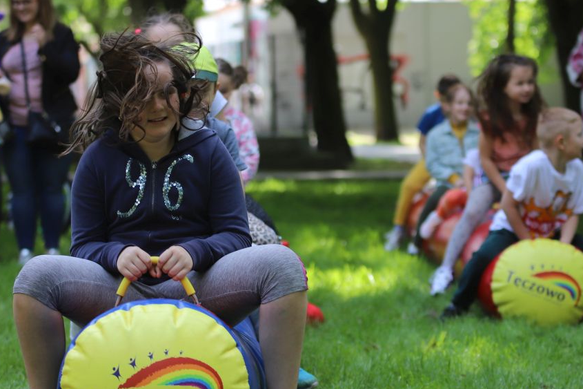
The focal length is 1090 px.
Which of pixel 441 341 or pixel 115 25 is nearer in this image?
pixel 441 341

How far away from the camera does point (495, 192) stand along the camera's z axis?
7.75m

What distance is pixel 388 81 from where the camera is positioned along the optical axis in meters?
30.3

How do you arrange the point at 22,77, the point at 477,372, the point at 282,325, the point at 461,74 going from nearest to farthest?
the point at 282,325, the point at 477,372, the point at 22,77, the point at 461,74

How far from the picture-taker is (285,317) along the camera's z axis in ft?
13.0

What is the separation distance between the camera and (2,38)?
8773 millimetres

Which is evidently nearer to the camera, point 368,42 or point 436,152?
point 436,152

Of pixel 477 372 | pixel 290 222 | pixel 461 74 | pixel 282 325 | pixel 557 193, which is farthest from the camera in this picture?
pixel 461 74

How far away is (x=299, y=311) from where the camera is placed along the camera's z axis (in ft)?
13.1

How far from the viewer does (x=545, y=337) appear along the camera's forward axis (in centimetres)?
620

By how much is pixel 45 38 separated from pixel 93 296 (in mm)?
5005

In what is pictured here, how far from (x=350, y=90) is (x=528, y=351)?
41.2 m

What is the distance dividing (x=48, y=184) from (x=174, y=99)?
5.08m

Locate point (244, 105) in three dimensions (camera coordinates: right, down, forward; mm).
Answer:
(-1405, -2669, 32849)

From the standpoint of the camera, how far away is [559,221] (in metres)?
7.05

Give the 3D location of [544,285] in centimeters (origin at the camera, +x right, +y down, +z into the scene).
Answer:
(152, 54, 650)

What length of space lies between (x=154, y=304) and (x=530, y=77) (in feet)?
15.0

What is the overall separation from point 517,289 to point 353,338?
107cm

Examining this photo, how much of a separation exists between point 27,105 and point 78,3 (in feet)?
85.3

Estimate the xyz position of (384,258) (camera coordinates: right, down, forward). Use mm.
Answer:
(800, 551, 9330)

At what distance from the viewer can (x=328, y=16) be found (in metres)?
21.2

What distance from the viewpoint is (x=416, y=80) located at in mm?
50324

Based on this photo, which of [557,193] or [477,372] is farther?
[557,193]
